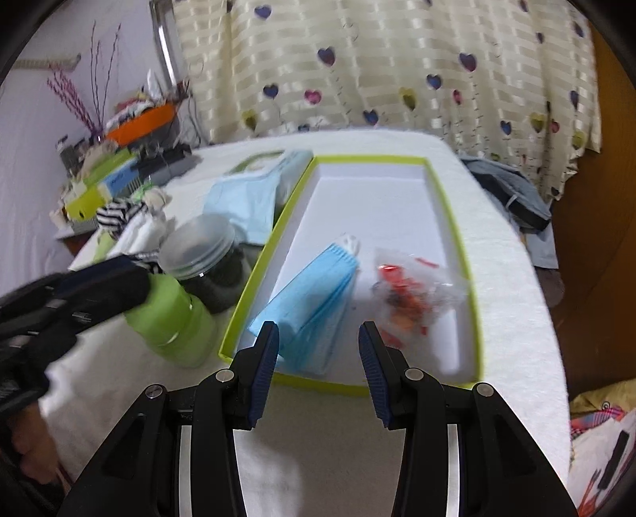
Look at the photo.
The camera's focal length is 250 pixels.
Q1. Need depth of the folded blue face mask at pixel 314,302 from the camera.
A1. 15.1 cm

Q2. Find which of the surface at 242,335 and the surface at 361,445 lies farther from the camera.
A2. the surface at 242,335

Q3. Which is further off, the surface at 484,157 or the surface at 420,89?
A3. the surface at 484,157

